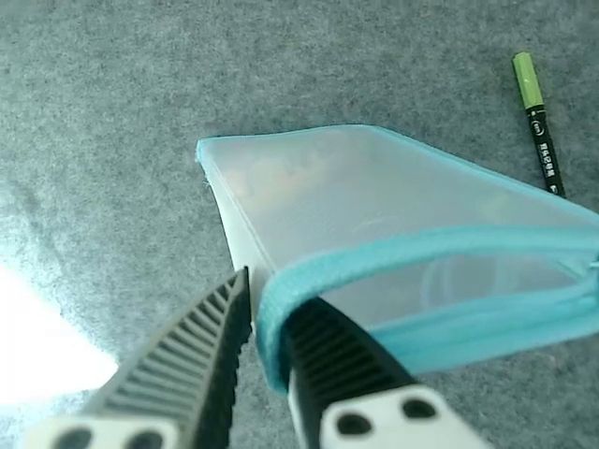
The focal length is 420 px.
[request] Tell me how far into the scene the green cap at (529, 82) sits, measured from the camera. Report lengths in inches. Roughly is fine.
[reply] It's 11 inches away.
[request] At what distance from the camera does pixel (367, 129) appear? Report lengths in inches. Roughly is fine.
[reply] It's about 12 inches away.
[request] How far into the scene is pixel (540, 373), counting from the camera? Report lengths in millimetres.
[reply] Pixel (540, 373) sits about 280 millimetres away.
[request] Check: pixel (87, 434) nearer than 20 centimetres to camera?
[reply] yes
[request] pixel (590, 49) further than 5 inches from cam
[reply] yes
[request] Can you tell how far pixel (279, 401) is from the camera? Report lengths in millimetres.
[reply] It's 282 millimetres away.
